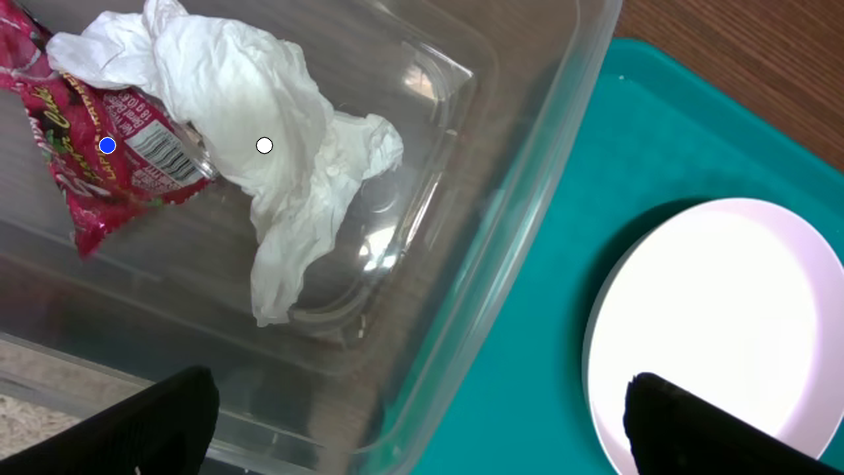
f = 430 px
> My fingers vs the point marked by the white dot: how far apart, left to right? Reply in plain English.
For the fingers to line up with the point marked by the white dot, the hand should shift 2.4 inches to the left.
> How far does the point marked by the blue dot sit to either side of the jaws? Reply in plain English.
The left/right displacement of the point marked by the blue dot relative to the tool tip is 4.9 inches to the left.
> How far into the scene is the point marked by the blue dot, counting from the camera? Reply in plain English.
The point marked by the blue dot sits 6.6 inches from the camera.
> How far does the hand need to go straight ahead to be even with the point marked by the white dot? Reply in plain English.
Counting only the direction the gripper points, the point marked by the white dot is ahead of the jaw tips by 3.6 inches.
